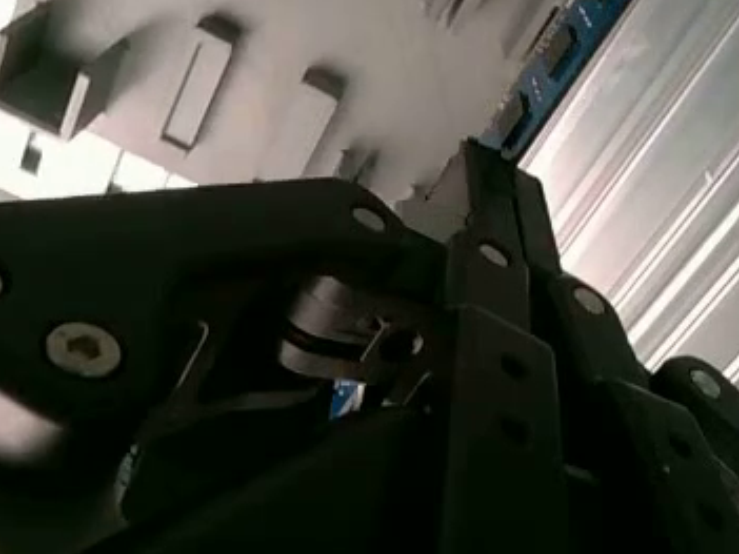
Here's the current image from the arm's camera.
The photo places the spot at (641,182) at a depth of thirty-seven centimetres.
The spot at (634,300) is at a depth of forty-one centimetres.
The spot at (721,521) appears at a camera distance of nine centimetres.
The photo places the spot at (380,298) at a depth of eleven centimetres.
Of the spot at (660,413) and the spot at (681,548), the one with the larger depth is the spot at (660,413).
